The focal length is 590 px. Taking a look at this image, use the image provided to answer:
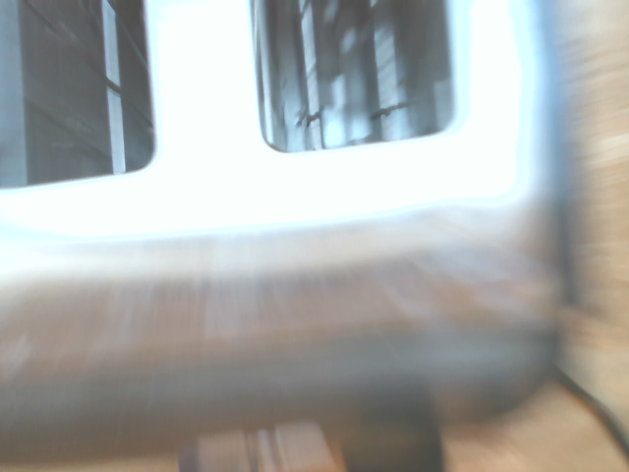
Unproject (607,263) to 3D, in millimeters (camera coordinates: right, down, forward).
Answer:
(130, 15, 268)

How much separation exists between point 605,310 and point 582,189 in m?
0.06

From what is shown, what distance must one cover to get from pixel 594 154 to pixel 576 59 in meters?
0.04

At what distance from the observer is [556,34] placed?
0.905ft

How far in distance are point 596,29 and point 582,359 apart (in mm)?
150

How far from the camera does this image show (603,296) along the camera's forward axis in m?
0.27

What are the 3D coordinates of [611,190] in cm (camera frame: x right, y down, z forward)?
(13.3, -1.8, 27.0)

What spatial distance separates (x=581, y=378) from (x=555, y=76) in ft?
0.45

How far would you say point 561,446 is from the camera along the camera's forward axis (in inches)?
10.65

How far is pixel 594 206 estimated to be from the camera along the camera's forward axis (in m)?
0.27

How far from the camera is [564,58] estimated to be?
0.902 ft

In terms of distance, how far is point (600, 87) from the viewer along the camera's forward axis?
273mm

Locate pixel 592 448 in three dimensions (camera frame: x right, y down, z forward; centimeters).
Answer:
(12.3, 9.7, 26.7)

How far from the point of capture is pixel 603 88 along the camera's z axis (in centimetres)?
27.3

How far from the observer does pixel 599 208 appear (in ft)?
0.89

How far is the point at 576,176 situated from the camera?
0.27 metres

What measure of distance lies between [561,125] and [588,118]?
1.2 cm
